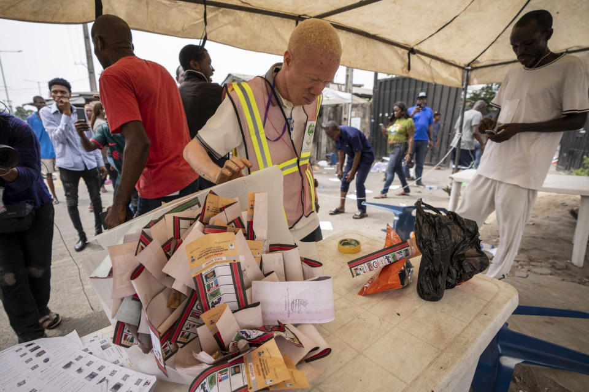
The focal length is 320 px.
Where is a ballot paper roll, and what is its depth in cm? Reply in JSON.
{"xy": [295, 301], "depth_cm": 74.8}
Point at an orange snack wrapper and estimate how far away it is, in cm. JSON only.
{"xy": [389, 271], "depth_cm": 100.9}
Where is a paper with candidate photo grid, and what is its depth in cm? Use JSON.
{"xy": [221, 286], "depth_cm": 70.5}
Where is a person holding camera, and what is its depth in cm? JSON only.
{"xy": [72, 156], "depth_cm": 283.7}
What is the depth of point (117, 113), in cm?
127.9
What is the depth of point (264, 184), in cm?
92.6
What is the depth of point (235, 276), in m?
0.707
